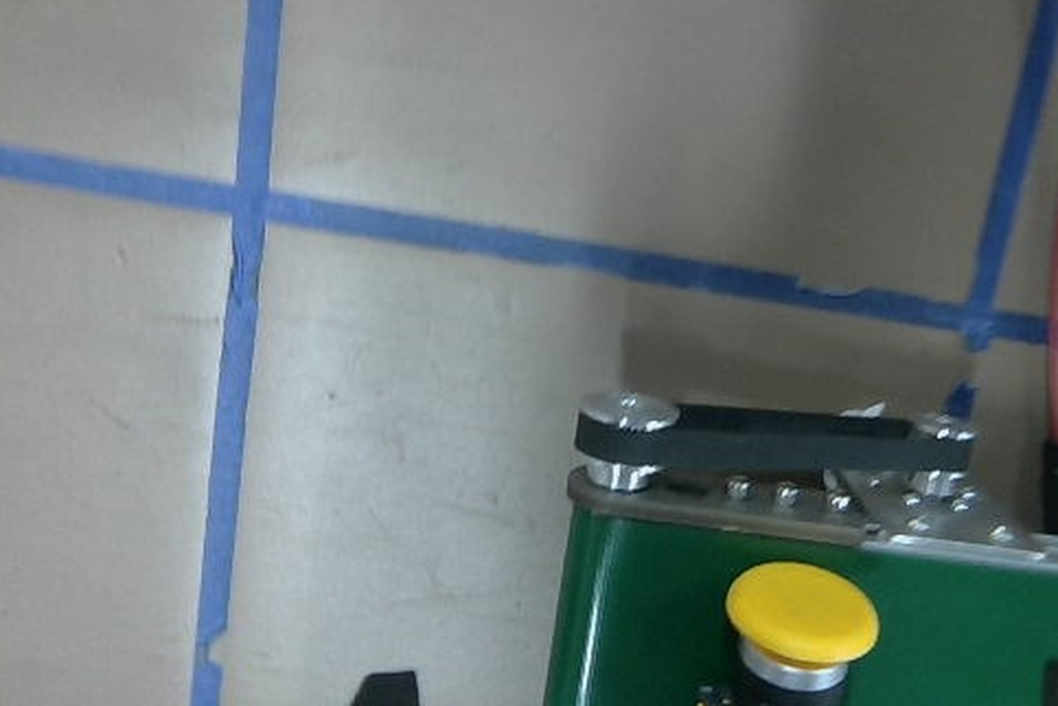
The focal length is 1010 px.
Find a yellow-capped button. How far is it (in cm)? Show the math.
Location: (796, 610)
Edges: (727, 595), (876, 633)
Size in the image = sqrt((876 - 727)**2 + (633 - 595)**2) = 154 px
Actual size ~ 4.4 cm
Depth = focal length * actual size / size in the image = 1010 * 4.4 / 154 = 28.9 cm
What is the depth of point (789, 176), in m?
0.36
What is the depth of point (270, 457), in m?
0.37
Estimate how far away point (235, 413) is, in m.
0.36
